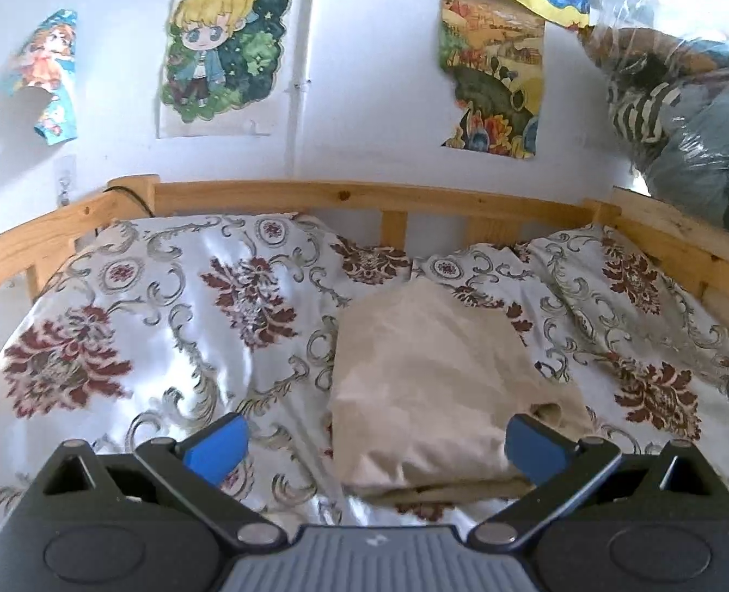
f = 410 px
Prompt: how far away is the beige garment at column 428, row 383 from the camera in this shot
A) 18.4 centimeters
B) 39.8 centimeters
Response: B

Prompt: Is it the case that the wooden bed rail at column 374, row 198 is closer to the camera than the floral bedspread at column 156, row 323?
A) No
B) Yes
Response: A

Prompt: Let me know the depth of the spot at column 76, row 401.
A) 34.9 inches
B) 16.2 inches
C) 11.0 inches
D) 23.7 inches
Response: C

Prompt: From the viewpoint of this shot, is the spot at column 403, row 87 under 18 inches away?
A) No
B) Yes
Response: A

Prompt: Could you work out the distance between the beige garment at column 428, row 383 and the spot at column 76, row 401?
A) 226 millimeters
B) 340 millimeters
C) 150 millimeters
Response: B

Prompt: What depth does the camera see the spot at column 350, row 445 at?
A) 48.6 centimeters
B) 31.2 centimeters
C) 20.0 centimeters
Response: B

